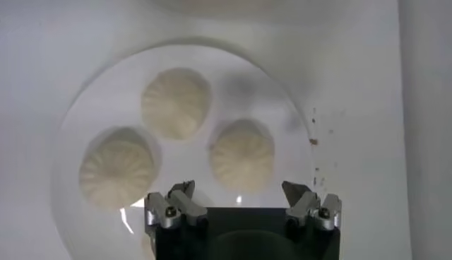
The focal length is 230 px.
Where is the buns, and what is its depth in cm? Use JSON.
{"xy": [242, 155], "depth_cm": 30.9}
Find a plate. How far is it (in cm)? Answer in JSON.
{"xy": [92, 106], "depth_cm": 27.3}
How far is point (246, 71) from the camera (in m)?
0.303
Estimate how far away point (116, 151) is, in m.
0.264
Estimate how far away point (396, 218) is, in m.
0.338
